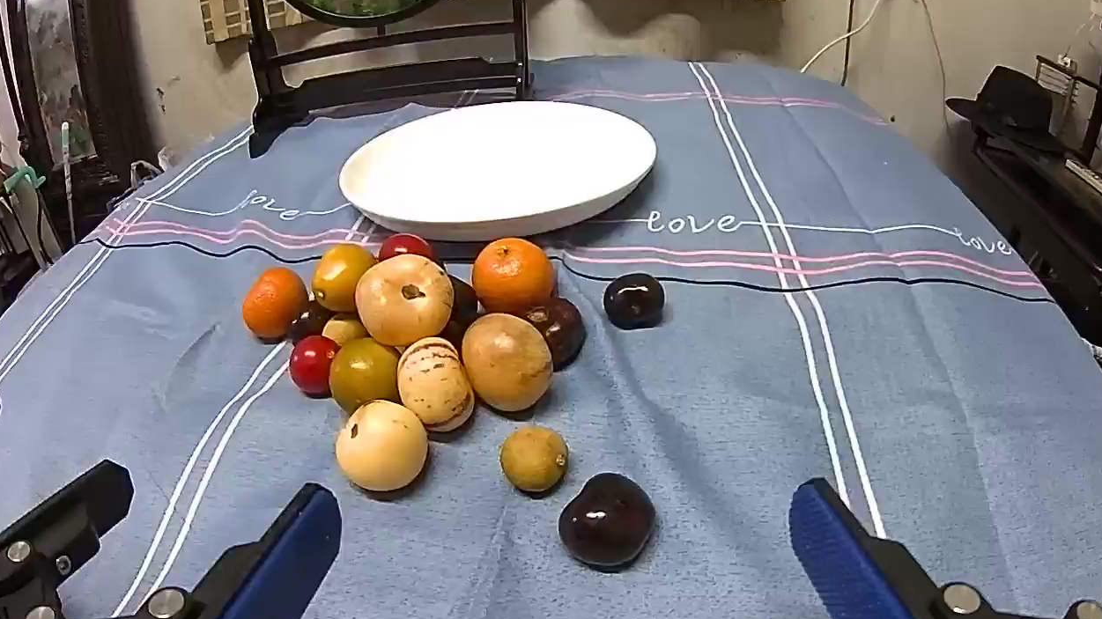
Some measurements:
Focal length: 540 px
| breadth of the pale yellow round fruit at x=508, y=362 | 4 centimetres |
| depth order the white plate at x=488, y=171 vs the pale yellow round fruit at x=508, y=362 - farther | the white plate |
